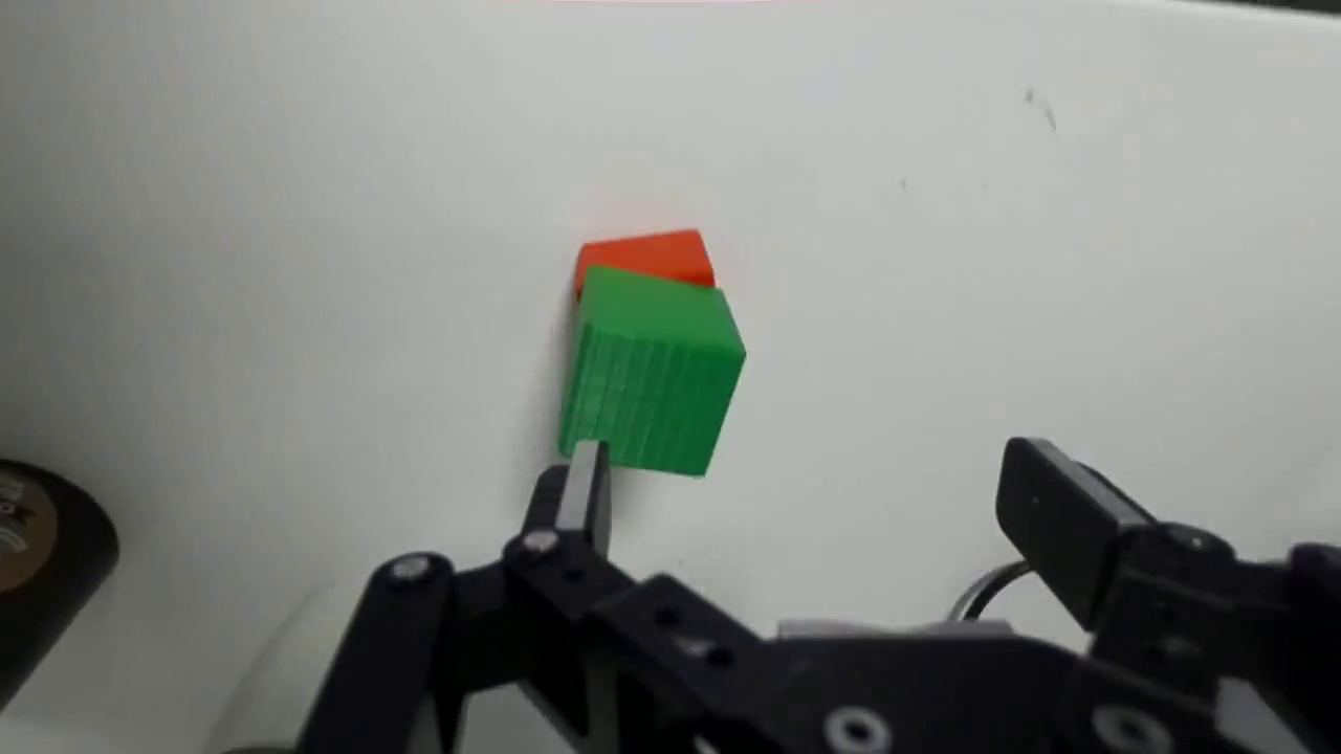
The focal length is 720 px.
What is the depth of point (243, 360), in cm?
31.0
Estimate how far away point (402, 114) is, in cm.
26.7
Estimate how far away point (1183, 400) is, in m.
0.355
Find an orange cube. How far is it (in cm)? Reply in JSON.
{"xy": [651, 256], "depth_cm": 27.3}
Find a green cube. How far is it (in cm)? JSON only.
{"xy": [655, 368], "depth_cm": 21.3}
